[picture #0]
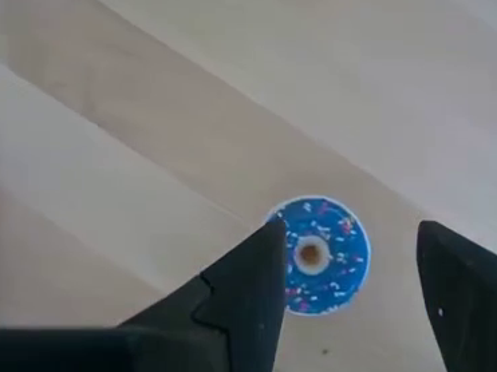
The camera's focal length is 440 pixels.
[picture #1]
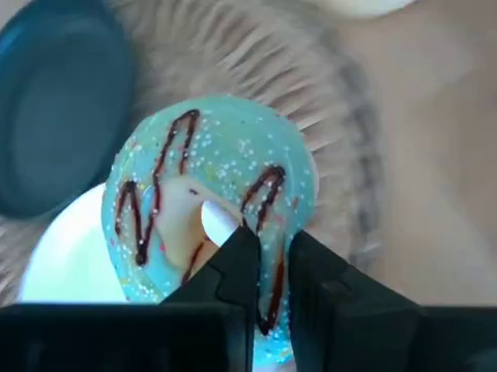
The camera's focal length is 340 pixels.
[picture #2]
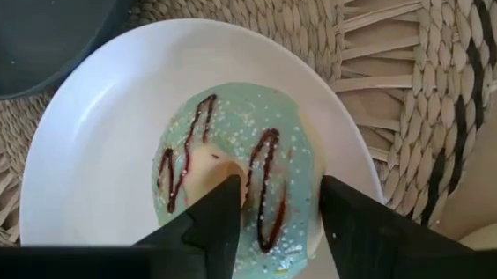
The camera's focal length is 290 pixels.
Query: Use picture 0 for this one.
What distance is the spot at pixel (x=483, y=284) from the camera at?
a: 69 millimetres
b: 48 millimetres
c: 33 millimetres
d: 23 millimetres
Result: a
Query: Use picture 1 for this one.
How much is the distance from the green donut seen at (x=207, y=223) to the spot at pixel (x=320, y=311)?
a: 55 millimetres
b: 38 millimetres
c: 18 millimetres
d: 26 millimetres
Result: a
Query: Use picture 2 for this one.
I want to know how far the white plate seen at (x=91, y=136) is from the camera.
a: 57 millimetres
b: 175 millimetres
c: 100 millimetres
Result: b
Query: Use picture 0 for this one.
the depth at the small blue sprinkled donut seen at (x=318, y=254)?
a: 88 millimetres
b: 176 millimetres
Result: b
